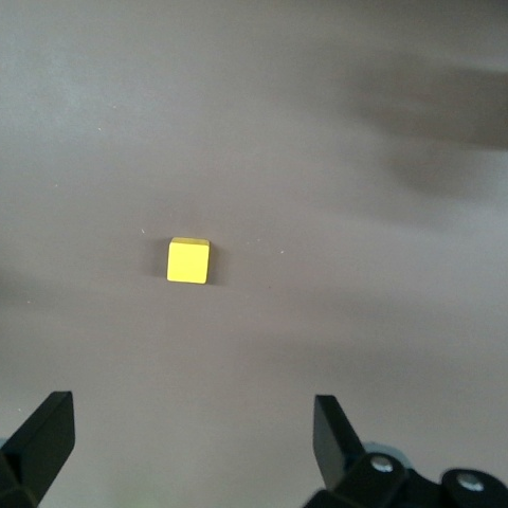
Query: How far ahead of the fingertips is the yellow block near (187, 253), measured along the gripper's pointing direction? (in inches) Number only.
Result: 14.1
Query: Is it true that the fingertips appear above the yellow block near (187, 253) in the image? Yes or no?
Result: No.
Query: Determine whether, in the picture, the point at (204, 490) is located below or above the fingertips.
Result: Below.
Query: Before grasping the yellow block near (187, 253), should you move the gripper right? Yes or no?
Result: No.
